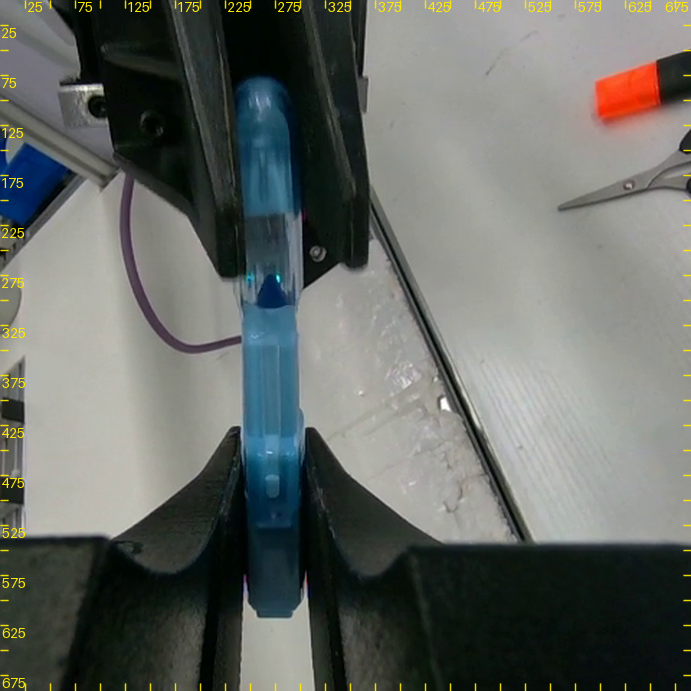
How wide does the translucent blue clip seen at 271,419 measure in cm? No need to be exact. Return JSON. {"estimate_cm": 1}
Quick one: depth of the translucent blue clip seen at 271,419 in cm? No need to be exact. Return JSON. {"estimate_cm": 11}
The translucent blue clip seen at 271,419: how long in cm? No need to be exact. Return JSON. {"estimate_cm": 10}
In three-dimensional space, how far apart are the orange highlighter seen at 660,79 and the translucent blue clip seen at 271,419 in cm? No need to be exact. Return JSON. {"estimate_cm": 34}
